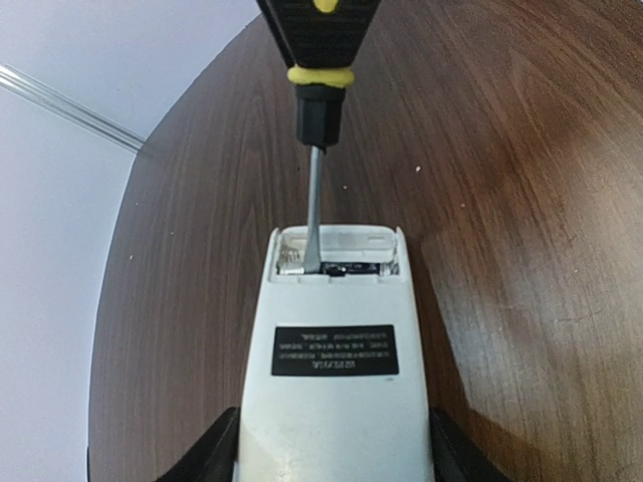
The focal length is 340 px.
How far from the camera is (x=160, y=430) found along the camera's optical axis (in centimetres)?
22.6

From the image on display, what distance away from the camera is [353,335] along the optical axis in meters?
0.100

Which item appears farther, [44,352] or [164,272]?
[44,352]

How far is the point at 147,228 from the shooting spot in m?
0.389

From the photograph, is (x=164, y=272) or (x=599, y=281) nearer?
(x=599, y=281)

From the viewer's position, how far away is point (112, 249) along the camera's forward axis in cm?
51.1

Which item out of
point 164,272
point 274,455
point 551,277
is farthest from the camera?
point 164,272

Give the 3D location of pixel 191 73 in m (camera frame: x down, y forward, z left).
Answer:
(-0.335, 0.546, 0.263)

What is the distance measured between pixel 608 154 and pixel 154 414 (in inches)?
13.49

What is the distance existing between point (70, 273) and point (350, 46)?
60.5 cm

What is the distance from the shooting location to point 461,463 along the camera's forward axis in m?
0.063

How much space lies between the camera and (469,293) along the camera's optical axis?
116 millimetres

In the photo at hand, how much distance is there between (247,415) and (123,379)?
0.322 metres

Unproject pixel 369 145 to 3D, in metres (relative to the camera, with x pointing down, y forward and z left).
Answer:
(-0.057, 0.176, -0.021)

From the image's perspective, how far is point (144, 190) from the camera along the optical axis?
0.474m

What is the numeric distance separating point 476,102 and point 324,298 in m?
0.115

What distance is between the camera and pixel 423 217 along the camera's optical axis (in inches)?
5.51

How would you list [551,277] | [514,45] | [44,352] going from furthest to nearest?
[44,352] > [514,45] > [551,277]

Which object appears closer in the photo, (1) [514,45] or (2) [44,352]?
(1) [514,45]

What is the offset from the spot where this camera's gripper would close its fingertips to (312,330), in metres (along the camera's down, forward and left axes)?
(-0.028, 0.009, 0.006)

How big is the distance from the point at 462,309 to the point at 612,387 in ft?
0.201

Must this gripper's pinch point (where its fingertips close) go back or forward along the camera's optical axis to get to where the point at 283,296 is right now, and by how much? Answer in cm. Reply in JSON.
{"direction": "forward", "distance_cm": 1.8}

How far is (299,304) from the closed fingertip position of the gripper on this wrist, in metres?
0.040

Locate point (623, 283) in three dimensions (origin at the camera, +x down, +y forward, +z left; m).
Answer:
(0.011, 0.080, -0.095)

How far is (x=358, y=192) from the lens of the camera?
0.557 feet

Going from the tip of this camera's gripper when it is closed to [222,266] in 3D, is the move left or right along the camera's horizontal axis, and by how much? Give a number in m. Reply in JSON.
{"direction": "left", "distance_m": 0.077}

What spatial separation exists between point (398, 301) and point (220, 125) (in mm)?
307
